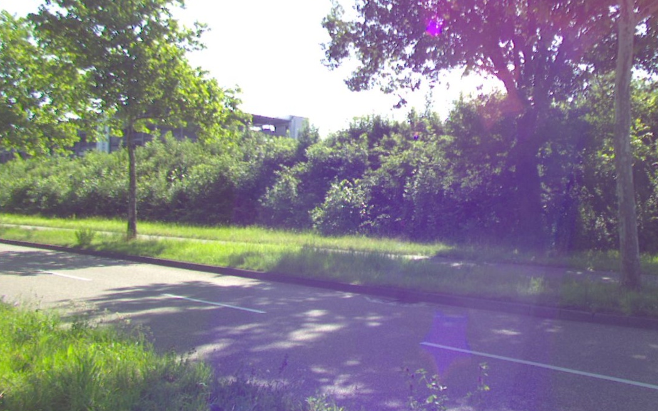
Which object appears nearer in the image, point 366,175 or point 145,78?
point 145,78

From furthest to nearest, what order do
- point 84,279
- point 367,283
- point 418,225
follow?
point 418,225 → point 84,279 → point 367,283

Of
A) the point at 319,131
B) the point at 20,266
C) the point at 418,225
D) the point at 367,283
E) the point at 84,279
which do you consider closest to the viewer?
the point at 367,283

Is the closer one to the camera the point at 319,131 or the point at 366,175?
the point at 366,175

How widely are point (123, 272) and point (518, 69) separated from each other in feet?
51.4

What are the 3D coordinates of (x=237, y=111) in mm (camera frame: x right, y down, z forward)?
(-3501, -3564, 24709)

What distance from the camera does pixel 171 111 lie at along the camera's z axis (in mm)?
24605

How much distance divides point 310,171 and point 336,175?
1.85 m

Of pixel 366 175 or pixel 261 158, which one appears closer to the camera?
pixel 366 175

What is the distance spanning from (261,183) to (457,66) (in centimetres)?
2196

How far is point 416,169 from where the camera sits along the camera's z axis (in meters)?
30.1

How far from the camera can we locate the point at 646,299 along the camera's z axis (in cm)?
890

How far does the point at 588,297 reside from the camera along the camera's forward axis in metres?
9.51

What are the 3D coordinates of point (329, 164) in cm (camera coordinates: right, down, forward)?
(7, -227, 3550)

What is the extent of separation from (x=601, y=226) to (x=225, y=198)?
23.7 meters

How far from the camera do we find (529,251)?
22182 mm

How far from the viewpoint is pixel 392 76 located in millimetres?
24844

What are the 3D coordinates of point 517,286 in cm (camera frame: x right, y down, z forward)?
(374, 155, 1209)

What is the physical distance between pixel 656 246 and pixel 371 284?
1160cm

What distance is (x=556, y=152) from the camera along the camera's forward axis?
21605mm

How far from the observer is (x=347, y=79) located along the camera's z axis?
2421cm

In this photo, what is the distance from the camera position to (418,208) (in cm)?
2725

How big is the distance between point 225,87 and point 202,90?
2.89 m
